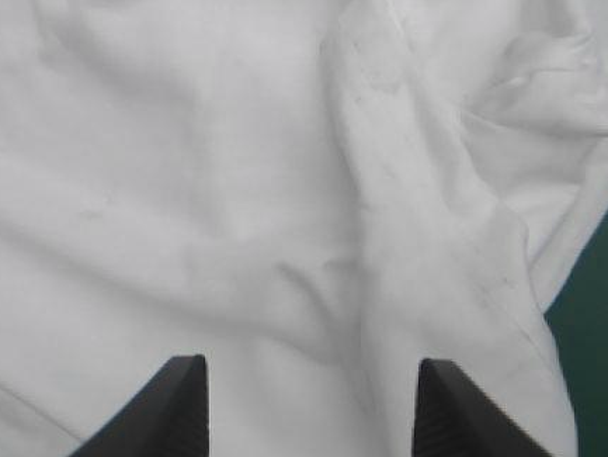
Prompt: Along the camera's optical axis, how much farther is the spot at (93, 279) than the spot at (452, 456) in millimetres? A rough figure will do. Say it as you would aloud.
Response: one hundred sixty-seven millimetres

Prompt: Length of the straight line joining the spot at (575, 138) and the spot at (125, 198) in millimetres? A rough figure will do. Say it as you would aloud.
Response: one hundred fifty-four millimetres

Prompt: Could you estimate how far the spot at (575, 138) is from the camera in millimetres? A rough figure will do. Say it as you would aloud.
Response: one hundred ninety-four millimetres

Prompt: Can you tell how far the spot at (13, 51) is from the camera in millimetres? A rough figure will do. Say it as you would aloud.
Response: two hundred fifty-five millimetres

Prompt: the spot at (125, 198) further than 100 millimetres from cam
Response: yep

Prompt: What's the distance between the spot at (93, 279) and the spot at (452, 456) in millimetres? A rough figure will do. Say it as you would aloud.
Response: one hundred ninety-five millimetres

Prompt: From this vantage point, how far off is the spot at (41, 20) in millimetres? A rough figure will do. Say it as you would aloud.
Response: two hundred fifty millimetres

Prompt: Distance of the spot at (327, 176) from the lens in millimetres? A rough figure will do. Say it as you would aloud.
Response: two hundred thirty-three millimetres

